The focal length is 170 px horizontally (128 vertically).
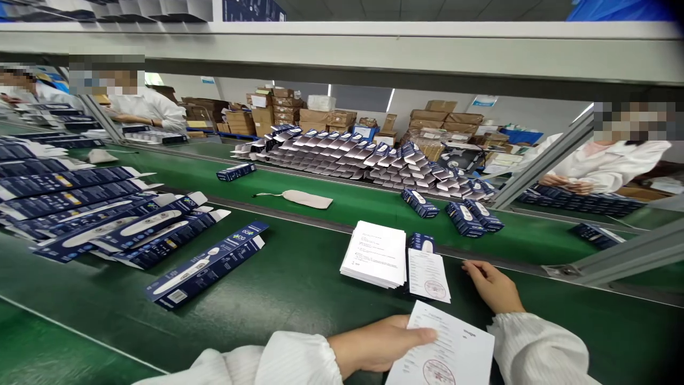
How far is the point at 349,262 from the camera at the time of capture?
29.4 cm

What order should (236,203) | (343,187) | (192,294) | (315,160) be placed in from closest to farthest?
(192,294) → (236,203) → (343,187) → (315,160)

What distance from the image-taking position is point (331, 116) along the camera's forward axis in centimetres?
299.6

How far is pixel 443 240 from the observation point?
0.492 meters

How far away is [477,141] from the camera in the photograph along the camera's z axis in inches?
135.71

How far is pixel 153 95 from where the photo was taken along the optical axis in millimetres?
1324

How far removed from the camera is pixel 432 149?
317.2cm

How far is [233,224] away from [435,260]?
0.514 m

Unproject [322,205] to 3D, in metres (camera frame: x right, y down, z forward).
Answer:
(-0.054, 0.051, 0.568)

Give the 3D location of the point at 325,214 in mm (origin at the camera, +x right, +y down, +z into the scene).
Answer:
(-40, 90, 549)

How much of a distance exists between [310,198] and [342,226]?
170 mm

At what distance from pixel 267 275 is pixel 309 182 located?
499 millimetres

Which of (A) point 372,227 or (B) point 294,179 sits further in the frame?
(B) point 294,179

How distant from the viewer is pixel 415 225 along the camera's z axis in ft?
1.781

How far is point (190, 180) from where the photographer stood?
683mm

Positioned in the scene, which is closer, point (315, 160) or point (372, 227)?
point (372, 227)

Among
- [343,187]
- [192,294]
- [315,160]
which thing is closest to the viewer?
[192,294]

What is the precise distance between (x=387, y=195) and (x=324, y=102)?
320.3cm

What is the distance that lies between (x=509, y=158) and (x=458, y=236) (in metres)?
4.247

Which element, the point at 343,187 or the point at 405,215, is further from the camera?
the point at 343,187

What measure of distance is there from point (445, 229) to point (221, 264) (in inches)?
23.99

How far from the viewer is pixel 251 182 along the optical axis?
0.721m

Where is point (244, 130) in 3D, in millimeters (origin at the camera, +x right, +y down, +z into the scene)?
(-2270, -2034, 4065)
